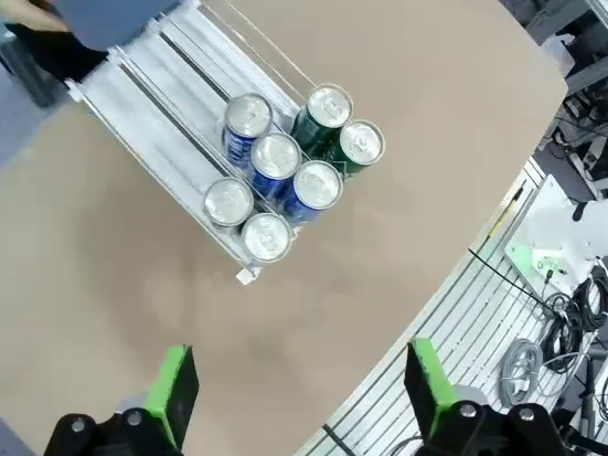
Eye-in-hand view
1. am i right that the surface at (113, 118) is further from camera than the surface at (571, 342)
Nope.
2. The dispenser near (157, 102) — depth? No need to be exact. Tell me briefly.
Roughly 517 millimeters from the viewpoint.
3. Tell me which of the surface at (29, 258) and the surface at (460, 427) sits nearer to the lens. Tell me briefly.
Pretty sure it's the surface at (460, 427).
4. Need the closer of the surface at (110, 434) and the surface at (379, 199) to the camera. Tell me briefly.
That would be the surface at (110, 434).
